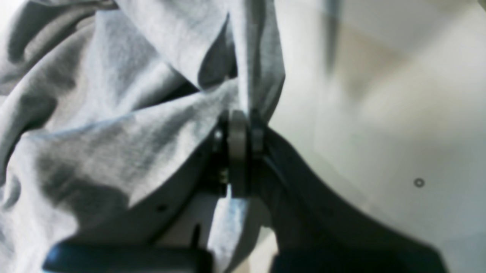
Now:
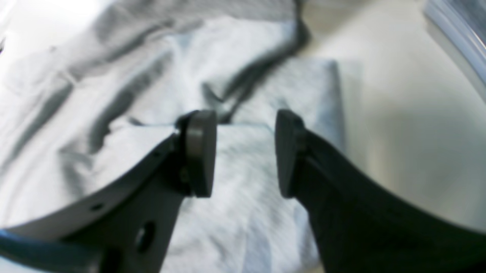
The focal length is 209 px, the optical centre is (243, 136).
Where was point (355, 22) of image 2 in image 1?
[440, 42]
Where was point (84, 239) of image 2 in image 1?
on the gripper
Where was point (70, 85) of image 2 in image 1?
out of view
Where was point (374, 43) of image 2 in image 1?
[471, 80]
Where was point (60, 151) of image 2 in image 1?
out of view
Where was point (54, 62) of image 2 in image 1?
out of view
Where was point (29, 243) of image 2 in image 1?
on the gripper
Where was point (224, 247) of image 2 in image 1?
out of view
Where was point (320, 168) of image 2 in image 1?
on the gripper
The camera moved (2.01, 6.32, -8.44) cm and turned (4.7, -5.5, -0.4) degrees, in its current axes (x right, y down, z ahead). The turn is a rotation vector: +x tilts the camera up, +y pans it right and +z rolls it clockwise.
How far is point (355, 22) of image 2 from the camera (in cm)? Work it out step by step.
Match in image 1: (440, 42)
Lens distortion: small
With the camera's turn undone = (440, 42) rotated by (-4.7, 5.5, 0.4) degrees = (474, 55)
Parallax in x = 474 - 355 = 119 px
Pixels from centre = 474 - 243 = 231 px
Depth = (focal length * move right - pixels from centre * move ahead) / parallax = (209 * 2.01 - 231 * (-8.44)) / 119 = (420.09 - (-1949.64)) / 119 = 2369.73 / 119 = 19.9 cm
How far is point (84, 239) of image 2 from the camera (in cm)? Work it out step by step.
Match in image 1: it moves with the camera, so can't triangulate
Depth ~ 4.6 cm
